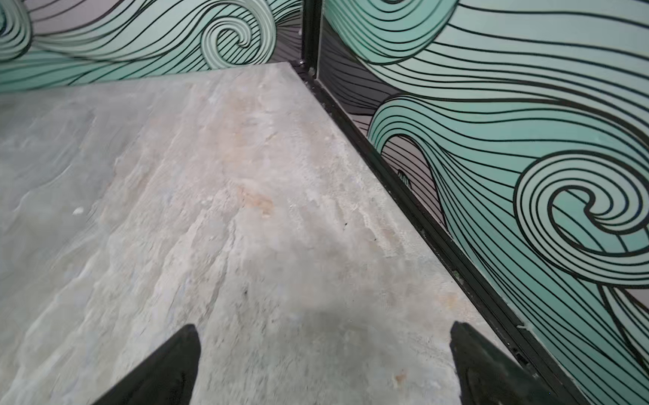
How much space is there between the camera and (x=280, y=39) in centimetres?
49.7

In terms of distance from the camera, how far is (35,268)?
21.5 centimetres

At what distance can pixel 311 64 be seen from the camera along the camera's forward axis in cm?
52.8

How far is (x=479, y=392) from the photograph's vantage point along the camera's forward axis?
0.282ft

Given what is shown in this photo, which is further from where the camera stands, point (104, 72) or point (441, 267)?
point (104, 72)

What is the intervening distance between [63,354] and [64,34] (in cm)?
43.1

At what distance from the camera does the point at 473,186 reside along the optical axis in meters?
0.287

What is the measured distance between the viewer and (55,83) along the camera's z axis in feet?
1.281

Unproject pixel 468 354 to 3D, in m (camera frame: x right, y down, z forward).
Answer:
(0.049, 0.049, 0.089)

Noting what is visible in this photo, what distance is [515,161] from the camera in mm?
242

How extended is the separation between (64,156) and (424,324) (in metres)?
0.421

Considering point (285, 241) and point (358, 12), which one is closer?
point (285, 241)

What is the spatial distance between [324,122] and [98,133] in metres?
0.299

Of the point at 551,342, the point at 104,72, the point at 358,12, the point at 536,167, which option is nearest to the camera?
the point at 536,167

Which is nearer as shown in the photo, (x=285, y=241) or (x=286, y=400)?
(x=286, y=400)

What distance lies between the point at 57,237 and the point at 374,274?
0.969 ft

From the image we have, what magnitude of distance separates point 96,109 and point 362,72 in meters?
0.397

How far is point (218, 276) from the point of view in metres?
0.225

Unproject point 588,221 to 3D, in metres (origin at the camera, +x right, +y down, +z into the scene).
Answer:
(0.213, 0.014, 0.205)

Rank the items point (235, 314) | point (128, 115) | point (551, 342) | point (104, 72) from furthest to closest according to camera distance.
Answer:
point (104, 72), point (128, 115), point (551, 342), point (235, 314)

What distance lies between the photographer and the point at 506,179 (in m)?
0.253

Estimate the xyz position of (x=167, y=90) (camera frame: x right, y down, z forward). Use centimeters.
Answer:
(-25.0, -16.8, 39.6)

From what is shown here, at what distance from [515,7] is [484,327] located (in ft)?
0.838
